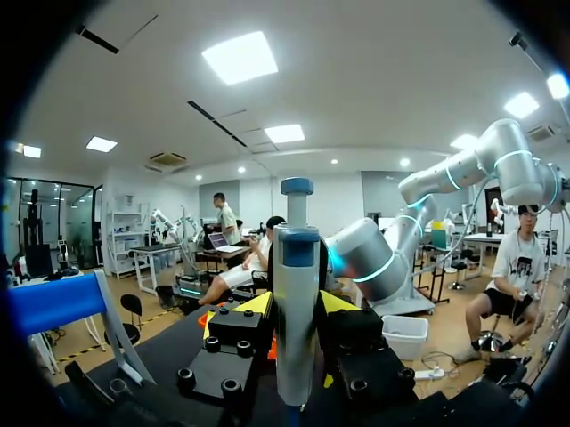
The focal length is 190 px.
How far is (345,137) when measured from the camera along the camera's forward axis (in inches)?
123.74

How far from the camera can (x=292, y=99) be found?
200.9cm

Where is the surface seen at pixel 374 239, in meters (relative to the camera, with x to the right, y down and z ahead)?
(0.147, 0.031, 0.322)

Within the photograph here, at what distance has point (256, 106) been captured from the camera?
2.105 m

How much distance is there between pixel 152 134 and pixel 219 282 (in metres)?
2.596

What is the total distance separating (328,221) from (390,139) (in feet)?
9.234

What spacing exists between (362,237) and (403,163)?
486.4cm

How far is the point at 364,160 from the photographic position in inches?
162.16

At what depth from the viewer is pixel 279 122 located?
2.602m

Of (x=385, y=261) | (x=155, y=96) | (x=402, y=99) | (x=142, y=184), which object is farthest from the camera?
(x=142, y=184)

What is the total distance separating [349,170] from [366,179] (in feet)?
1.859

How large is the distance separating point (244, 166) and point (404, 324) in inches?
173.41

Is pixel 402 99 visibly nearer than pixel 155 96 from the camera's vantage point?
No

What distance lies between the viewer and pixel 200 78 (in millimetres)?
1367

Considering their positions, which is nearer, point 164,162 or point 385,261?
point 385,261

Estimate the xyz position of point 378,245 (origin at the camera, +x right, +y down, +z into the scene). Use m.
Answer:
(0.157, 0.043, 0.322)

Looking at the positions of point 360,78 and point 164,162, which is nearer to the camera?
point 360,78

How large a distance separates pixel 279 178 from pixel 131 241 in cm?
444.0

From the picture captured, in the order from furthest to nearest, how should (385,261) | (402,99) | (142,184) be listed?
(142,184), (402,99), (385,261)

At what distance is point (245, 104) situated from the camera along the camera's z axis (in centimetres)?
203.7

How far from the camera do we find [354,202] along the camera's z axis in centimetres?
509.7

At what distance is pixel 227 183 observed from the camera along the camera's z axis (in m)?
5.770

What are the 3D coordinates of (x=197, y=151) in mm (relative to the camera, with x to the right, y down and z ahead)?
(-1970, -1454, 3317)
